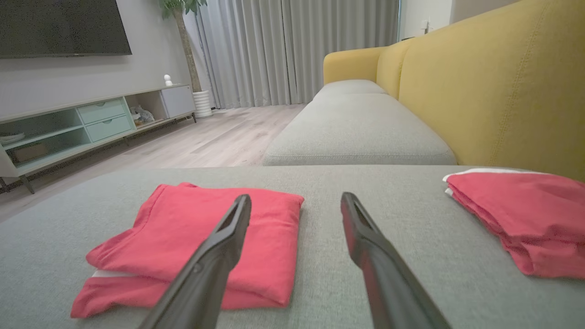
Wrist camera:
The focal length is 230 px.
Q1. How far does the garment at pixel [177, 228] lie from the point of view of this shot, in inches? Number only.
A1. 9.8

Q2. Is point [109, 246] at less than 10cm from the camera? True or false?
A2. false

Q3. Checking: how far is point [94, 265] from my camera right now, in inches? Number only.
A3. 8.7

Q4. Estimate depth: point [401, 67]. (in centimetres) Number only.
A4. 136.8

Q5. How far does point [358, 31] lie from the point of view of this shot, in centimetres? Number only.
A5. 308.3

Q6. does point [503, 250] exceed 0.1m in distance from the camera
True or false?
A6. true

